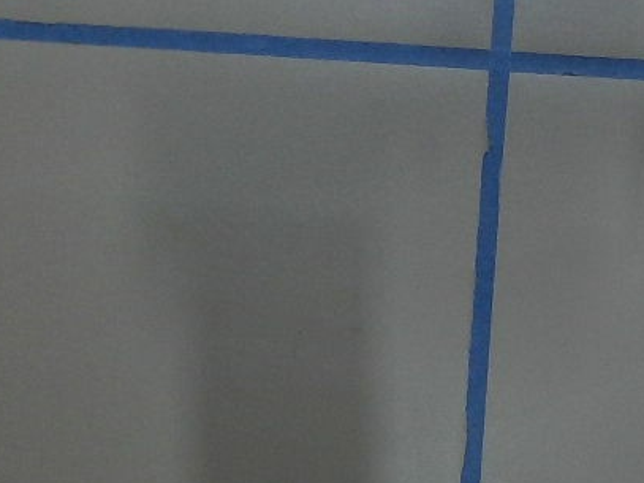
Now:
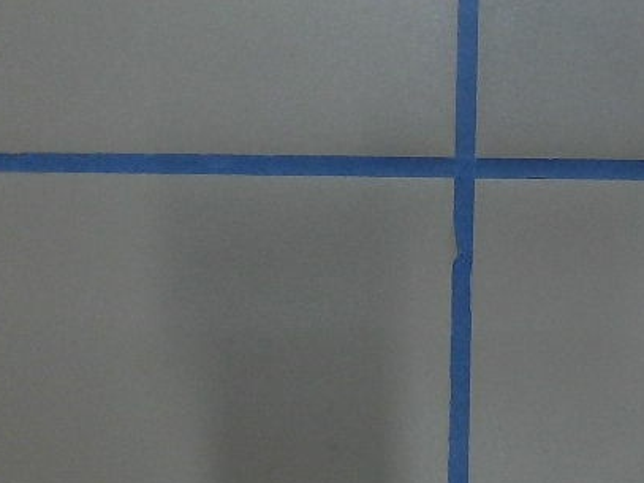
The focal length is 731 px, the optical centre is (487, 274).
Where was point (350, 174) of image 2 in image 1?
[385, 61]
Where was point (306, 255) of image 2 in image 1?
[338, 140]
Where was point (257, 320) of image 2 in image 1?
[287, 202]
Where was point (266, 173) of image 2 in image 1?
[301, 55]
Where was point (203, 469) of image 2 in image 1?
[229, 346]
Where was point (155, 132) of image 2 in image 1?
[191, 8]
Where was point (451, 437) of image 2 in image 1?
[473, 326]
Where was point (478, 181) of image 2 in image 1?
[513, 75]
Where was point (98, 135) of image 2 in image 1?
[133, 8]
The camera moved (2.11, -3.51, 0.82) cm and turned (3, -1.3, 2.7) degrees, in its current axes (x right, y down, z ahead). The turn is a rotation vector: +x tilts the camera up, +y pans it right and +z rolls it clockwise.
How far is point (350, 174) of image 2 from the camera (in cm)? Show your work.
Match in image 1: (385, 61)
Lens distortion: small
Corrected for the turn = (385, 61) rotated by (-3, 1.3, -2.7) degrees = (394, 107)
Parallax in y = 107 - 174 = -67 px
Pixels from centre = 107 - 274 = -167 px
Depth = (focal length · move down - pixels from centre · move ahead) / parallax = (731 · (-3.51) - (-167) · 0.82) / (-67) = (-2565.81 - (-136.94)) / (-67) = -2428.87 / (-67) = 36.3 cm
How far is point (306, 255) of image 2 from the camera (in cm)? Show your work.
Match in image 1: (338, 140)
Lens distortion: small
Corrected for the turn = (338, 140) rotated by (-3, 1.3, -2.7) degrees = (351, 186)
Parallax in y = 186 - 255 = -69 px
Pixels from centre = 186 - 274 = -88 px
Depth = (focal length · move down - pixels from centre · move ahead) / parallax = (731 · (-3.51) - (-88) · 0.82) / (-69) = (-2565.81 - (-72.16)) / (-69) = -2493.65 / (-69) = 36.1 cm
